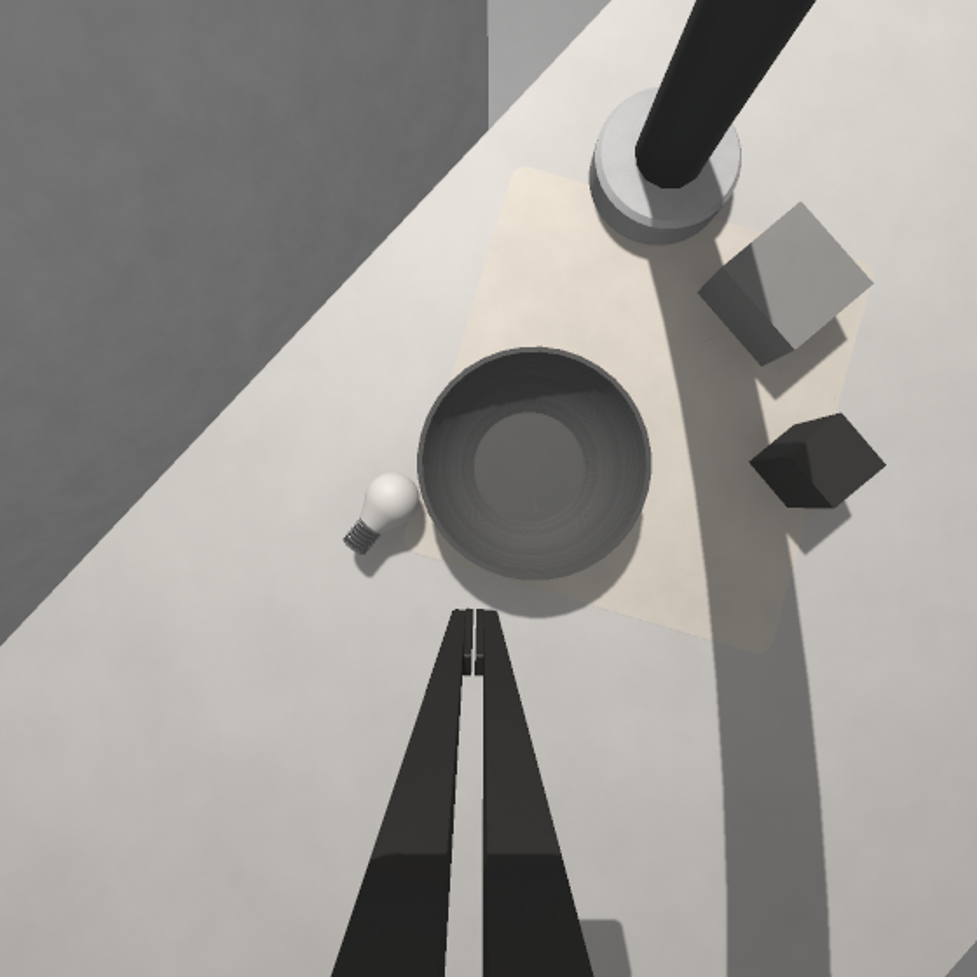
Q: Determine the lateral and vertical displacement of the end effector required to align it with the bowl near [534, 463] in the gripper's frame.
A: Right by 1.4 inches, up by 0.5 inches
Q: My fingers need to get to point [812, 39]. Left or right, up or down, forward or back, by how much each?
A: Right by 8.7 inches, up by 10.9 inches, forward by 9.4 inches
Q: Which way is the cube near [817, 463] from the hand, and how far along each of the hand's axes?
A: Right by 7.4 inches, up by 0.9 inches, forward by 4.4 inches
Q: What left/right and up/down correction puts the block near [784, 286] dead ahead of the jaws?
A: Right by 6.9 inches, up by 4.6 inches
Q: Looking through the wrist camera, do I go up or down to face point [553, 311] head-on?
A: Up
